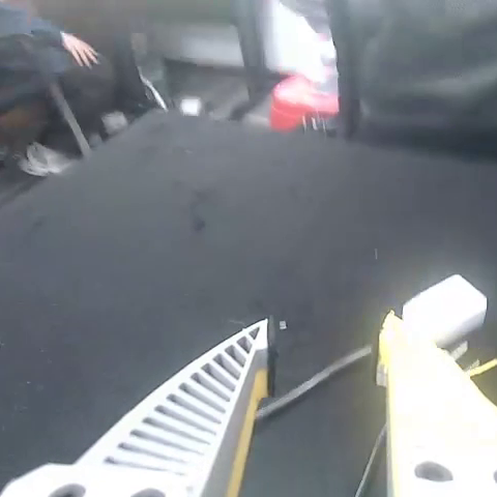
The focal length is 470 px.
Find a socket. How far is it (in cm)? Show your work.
Location: (443, 308)
Endpoints: (431, 287), (462, 337)
Size in pixels = sqrt((462 - 431)**2 + (337 - 287)**2) = 59 px
Real size ~ 3.5 cm
Distance from the camera = focal length * real size / size in pixels = 470 * 3.5 / 59 = 27.9 cm
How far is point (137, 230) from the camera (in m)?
0.39
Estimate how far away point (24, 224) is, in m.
0.41
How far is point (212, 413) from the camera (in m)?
0.09
